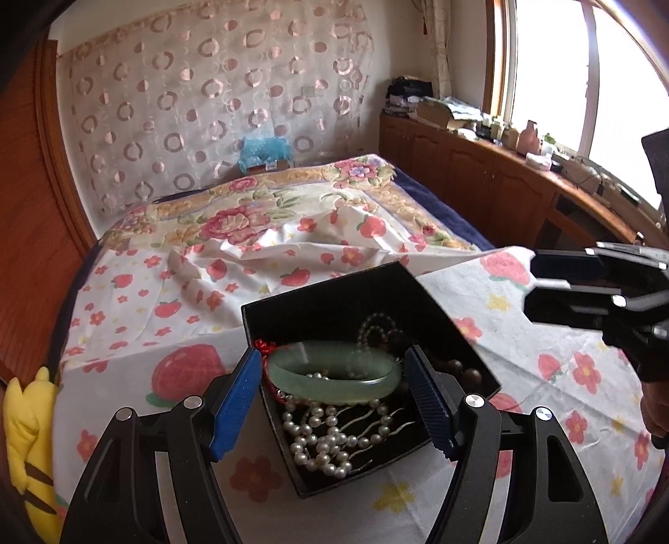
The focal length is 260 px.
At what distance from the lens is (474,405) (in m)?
0.07

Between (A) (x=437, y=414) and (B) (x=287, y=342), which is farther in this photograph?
(B) (x=287, y=342)

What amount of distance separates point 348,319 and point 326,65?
77.12 inches

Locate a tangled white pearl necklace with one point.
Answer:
[322, 439]

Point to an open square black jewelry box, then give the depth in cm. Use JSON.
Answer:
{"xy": [330, 309], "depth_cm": 19.7}

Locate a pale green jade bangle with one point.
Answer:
[334,374]

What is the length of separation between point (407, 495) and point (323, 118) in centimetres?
205.8

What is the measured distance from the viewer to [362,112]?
5.602 feet

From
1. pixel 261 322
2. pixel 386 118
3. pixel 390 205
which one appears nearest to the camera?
pixel 261 322

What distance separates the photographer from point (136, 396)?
16.2cm

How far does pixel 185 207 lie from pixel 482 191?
5.070ft

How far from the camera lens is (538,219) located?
93.8 centimetres

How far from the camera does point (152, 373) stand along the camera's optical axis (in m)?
0.18

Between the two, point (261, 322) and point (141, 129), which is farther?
point (141, 129)

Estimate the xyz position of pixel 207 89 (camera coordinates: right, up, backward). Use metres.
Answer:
(-0.845, 1.294, -1.186)

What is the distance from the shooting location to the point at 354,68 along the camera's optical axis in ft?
4.62

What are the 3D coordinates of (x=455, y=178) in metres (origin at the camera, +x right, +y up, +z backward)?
(0.755, 0.656, -1.370)

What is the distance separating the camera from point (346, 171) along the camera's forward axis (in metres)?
1.18

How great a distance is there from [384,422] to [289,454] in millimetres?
71

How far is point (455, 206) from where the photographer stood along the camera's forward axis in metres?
1.45
